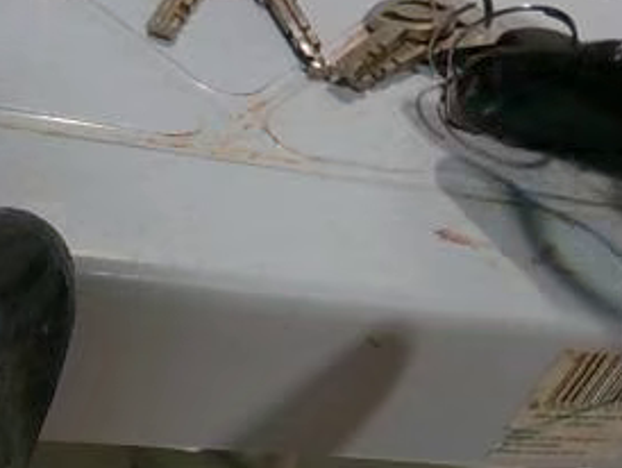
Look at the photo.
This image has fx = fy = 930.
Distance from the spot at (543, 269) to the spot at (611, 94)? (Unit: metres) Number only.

0.03

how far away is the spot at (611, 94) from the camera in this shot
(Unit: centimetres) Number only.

17

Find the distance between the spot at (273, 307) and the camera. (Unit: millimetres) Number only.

148

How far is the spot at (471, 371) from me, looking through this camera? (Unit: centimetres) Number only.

17

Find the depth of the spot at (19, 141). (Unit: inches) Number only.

6

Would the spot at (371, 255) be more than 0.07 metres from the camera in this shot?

Yes.

